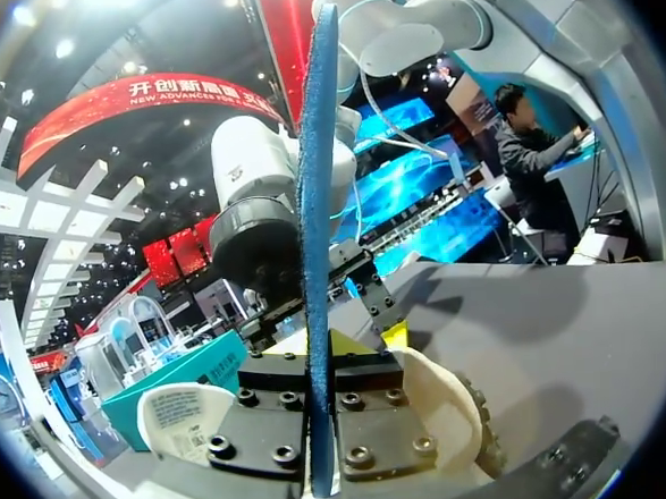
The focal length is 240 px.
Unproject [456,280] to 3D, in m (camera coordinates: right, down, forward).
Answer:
(0.252, 0.065, 0.443)

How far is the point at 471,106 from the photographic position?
3694mm

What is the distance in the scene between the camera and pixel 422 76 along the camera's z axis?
4616 mm

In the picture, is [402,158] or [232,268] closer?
[232,268]

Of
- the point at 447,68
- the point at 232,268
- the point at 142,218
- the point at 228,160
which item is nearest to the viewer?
the point at 232,268

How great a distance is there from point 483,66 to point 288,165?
468mm

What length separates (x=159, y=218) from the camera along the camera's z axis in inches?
216.10

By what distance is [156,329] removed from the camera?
4.281 meters

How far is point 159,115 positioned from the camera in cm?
314.7

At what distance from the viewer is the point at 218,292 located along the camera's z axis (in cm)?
590.0

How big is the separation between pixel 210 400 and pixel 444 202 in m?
2.621

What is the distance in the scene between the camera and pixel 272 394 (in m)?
0.070

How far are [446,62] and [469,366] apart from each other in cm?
672.4

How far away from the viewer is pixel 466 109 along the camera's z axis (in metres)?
3.842

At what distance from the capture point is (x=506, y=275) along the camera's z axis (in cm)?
31.4

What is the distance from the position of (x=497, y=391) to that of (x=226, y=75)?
5.427 meters

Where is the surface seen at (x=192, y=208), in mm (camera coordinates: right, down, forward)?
(-4072, -1176, 6036)

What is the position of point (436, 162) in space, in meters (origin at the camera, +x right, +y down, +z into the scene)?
(1.114, -0.927, 2.298)

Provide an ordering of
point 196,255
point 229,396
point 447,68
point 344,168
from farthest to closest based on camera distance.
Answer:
point 196,255, point 447,68, point 344,168, point 229,396

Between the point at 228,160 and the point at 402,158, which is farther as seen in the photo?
the point at 402,158

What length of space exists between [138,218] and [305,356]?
264.75 inches

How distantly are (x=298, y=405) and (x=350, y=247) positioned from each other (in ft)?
0.440

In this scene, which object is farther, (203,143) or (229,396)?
(203,143)
